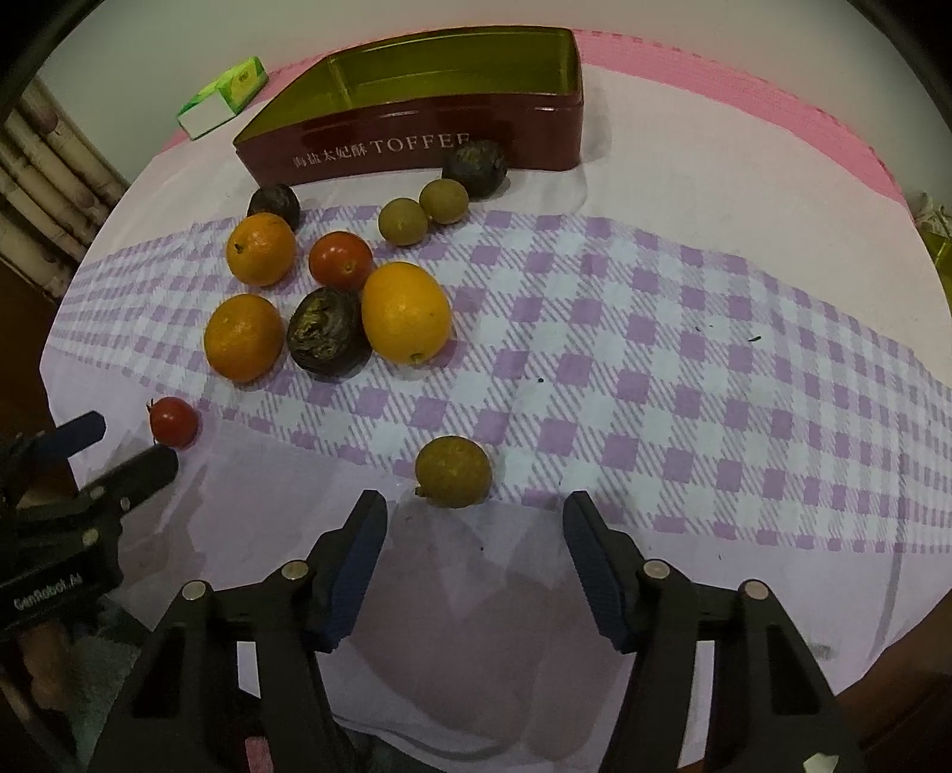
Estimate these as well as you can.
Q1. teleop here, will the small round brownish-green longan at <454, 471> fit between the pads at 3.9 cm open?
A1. Yes.

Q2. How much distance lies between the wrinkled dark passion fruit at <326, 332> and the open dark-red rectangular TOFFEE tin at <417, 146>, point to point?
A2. 12.4 cm.

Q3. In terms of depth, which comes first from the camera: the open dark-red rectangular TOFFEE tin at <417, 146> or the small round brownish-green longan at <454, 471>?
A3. The small round brownish-green longan.

